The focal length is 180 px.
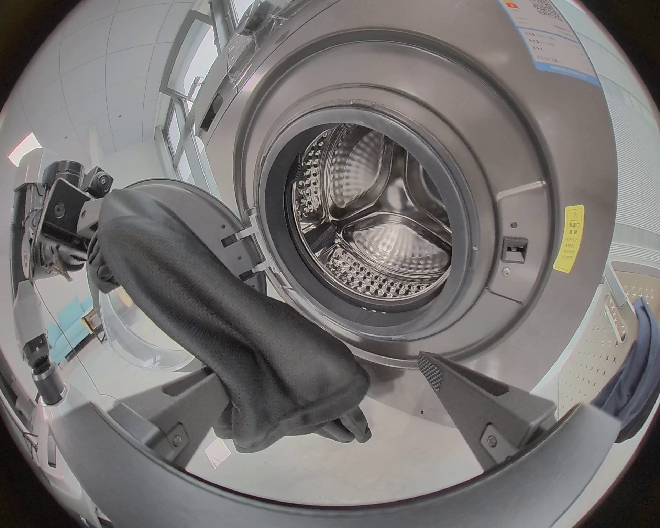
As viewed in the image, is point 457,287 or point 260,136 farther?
point 260,136

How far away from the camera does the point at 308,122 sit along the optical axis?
155 mm

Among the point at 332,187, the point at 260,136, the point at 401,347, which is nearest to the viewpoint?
the point at 260,136

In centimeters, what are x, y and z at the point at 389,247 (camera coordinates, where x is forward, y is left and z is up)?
(50.7, -17.2, 4.6)

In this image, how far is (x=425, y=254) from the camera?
0.45 meters

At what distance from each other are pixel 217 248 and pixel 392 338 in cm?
33.5

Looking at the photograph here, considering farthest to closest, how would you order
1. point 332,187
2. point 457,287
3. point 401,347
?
point 332,187, point 401,347, point 457,287

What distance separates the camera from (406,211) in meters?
0.42

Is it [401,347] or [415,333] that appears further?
[401,347]

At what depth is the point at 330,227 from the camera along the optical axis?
548 mm

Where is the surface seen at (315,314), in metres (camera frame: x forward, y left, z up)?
(0.370, 0.033, -0.109)

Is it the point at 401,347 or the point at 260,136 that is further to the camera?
the point at 401,347

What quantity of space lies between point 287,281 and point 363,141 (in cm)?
39.7

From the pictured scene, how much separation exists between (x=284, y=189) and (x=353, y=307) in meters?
0.25

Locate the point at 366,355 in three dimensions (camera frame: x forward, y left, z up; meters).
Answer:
(0.307, -0.065, -0.172)

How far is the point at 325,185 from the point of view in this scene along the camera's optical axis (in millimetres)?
537

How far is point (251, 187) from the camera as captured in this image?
11.19 inches

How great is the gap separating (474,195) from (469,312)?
0.12 m

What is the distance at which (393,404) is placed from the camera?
363mm

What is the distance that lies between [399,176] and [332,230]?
0.854 ft

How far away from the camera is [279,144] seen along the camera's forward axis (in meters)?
0.19

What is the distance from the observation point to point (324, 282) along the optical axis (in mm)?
375

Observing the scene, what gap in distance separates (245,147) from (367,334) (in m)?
0.36
